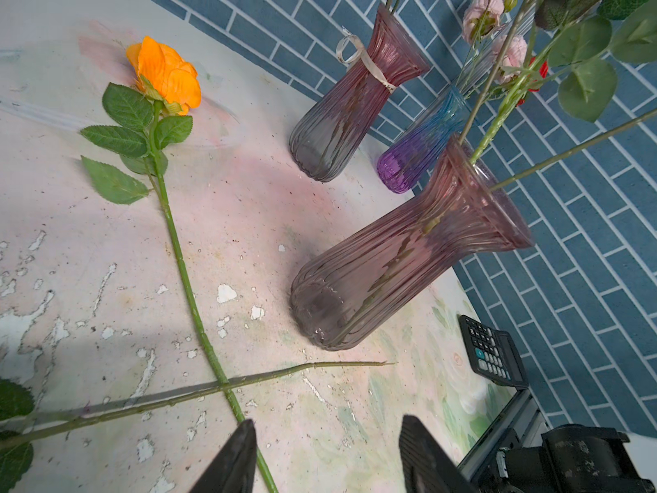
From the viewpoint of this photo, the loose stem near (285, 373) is 260 millimetres away.
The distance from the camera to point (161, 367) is 202 millimetres.
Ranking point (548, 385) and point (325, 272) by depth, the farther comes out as point (548, 385).
